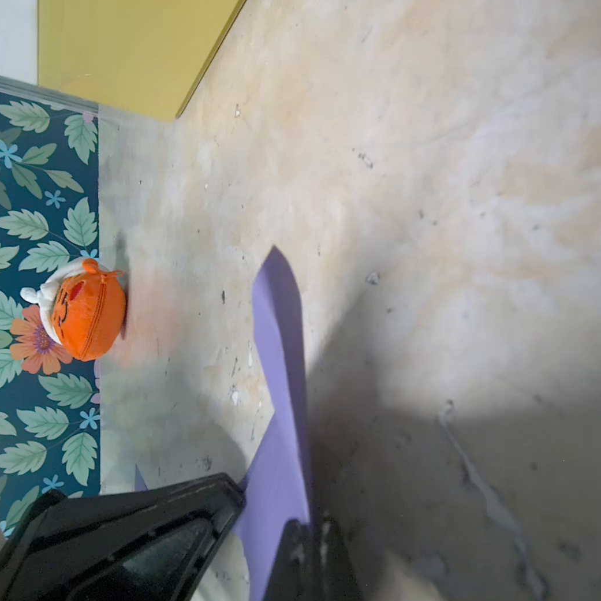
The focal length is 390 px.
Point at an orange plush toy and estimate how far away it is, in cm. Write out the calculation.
Location: (81, 297)
Edges: (60, 268), (113, 343)
Size in pixels = √((113 − 60)² + (343 − 268)²) = 92 px
Real size ≈ 9.2 cm
Depth = focal length × real size ÷ size in pixels = 390 × 9.2 ÷ 92 = 39.0 cm
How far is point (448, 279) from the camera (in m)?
0.088
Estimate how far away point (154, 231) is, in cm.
31.2
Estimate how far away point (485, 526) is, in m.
0.080
